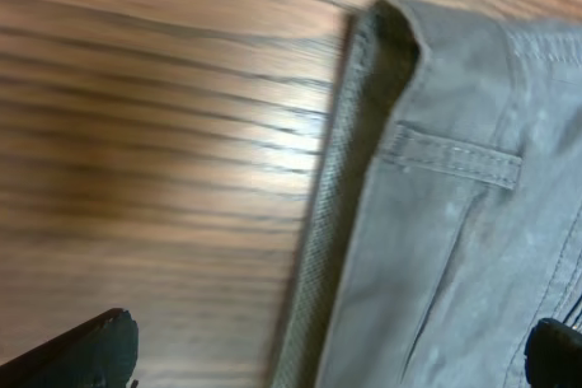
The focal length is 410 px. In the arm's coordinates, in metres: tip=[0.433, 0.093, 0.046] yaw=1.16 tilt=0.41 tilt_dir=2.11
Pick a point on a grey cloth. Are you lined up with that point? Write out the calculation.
Grey cloth: at (549, 204)
Where the gripper would land: (295, 263)
Offset right in the picture: about 0.107 m
Offset up in the picture: about 0.018 m
Picture right, in the arm's axes = (cos(yaw), sin(yaw)) = (cos(1.16), sin(1.16)) = (0.399, 0.917)
Picture up, in the arm's axes = (-sin(yaw), cos(yaw)) = (-0.917, 0.399)
Move = offset right * picture right + offset up * picture up = 0.107 * (0.399, 0.917) + 0.018 * (-0.917, 0.399) = (0.026, 0.105) m
New position = tip + move = (0.433, 0.093) + (0.026, 0.105) = (0.459, 0.198) m
Length of the move = sqrt(0.026^2 + 0.105^2) = 0.108 m
Lined up (within 0.02 m)? 0.108 >= 0.02, so no
